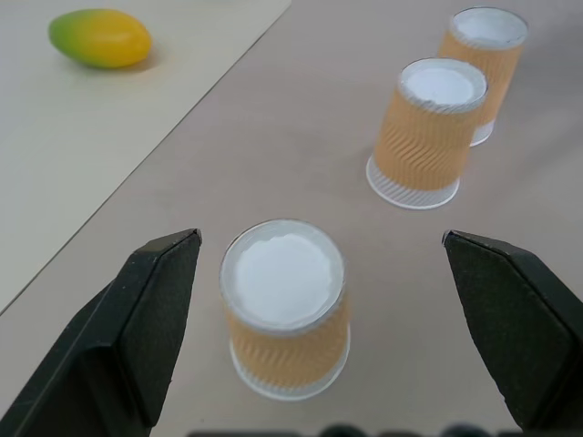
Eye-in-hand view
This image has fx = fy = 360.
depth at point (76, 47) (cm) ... 34.9
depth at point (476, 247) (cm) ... 8.6
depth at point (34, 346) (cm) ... 21.6
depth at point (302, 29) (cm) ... 41.2
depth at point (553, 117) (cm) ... 30.9
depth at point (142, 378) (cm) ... 6.5
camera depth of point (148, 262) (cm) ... 7.3
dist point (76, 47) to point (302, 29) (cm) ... 23.7
